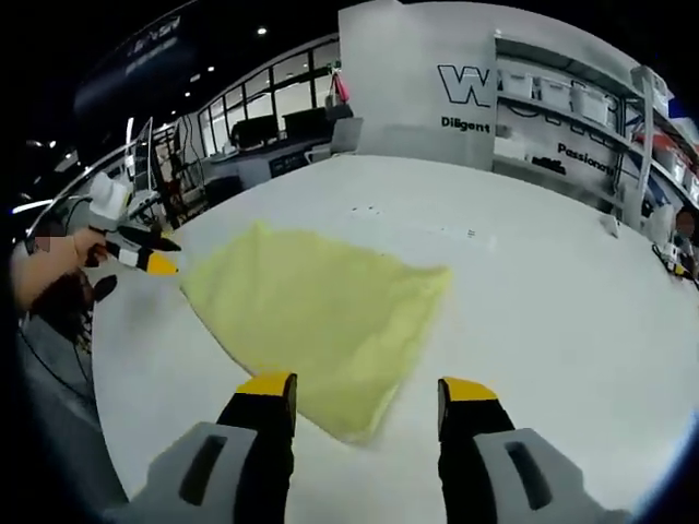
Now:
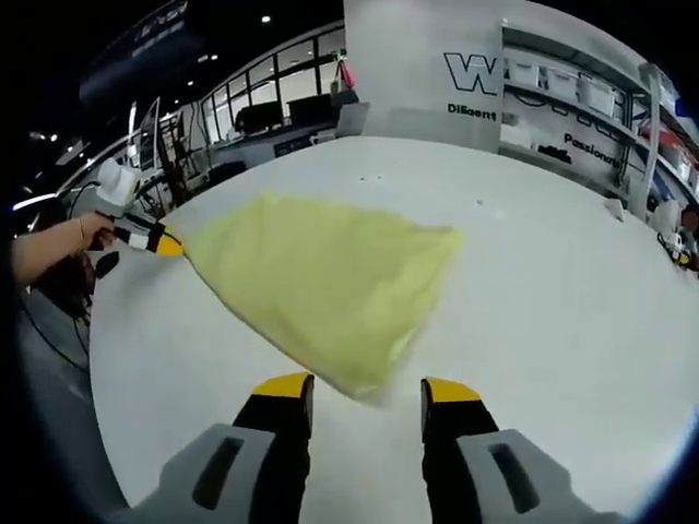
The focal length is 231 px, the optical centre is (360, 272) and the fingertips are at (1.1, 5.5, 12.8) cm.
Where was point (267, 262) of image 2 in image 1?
[260, 306]
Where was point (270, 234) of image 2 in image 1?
[263, 274]
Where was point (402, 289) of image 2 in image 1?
[391, 337]
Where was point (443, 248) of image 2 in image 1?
[434, 291]
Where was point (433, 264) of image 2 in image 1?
[422, 309]
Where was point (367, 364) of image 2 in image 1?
[356, 415]
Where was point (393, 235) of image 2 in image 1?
[384, 277]
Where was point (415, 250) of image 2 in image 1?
[405, 294]
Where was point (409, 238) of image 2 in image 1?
[399, 281]
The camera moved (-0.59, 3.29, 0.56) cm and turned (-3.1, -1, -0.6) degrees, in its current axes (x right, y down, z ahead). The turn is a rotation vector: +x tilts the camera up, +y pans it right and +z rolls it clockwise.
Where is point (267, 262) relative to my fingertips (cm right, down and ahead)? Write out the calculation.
In image 1: (260, 306)
Lens distortion: too large to triangulate
Depth by eye: about 23.7 cm
Right of the camera: about -10.2 cm
Down from the camera: about -1.1 cm
From the fingertips = (right, down, depth) - fingertips = (-10.2, -1.1, 23.7) - (1.1, 5.5, 12.8) = (-11.3, -6.6, 10.9) cm
Between the fingers? no
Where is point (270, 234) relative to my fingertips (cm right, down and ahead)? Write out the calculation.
In image 1: (263, 274)
Lens distortion: too large to triangulate
Depth by eye: about 28.1 cm
Right of the camera: about -11.8 cm
Down from the camera: about -5.0 cm
From the fingertips = (right, down, depth) - fingertips = (-11.8, -5.0, 28.1) - (1.1, 5.5, 12.8) = (-12.9, -10.5, 15.3) cm
Between the fingers? no
